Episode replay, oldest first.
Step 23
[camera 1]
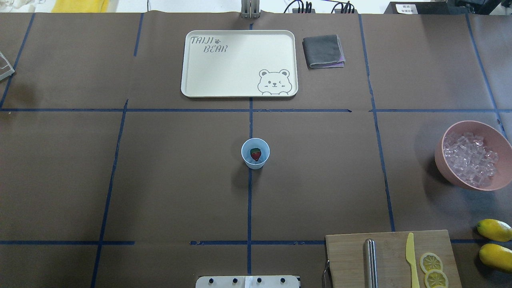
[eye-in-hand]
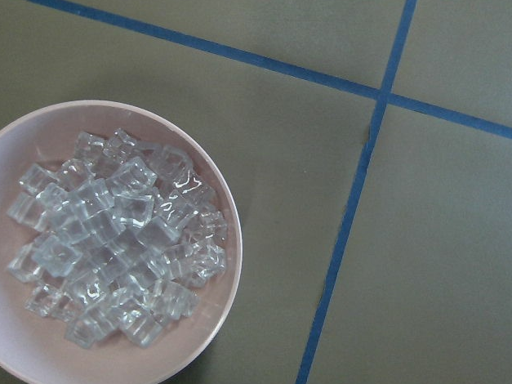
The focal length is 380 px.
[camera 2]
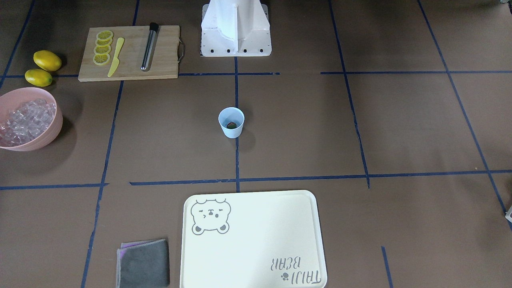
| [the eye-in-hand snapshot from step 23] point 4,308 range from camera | 291 mm |
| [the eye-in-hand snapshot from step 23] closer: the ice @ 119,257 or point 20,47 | the ice @ 119,257 |
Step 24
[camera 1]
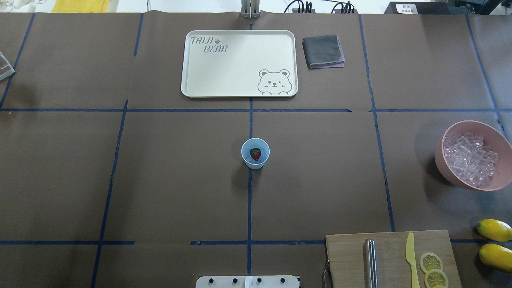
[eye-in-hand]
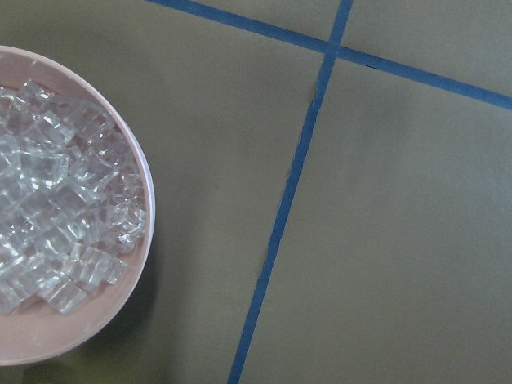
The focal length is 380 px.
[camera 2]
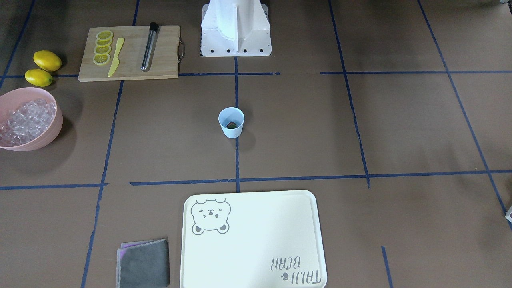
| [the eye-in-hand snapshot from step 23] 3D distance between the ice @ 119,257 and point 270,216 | 135 mm |
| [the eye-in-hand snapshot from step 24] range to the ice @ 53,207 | 272 mm |
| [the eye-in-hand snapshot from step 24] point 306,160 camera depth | 327 mm |
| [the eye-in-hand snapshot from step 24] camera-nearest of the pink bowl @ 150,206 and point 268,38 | the pink bowl @ 150,206 |
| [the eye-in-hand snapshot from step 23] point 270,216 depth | 351 mm |
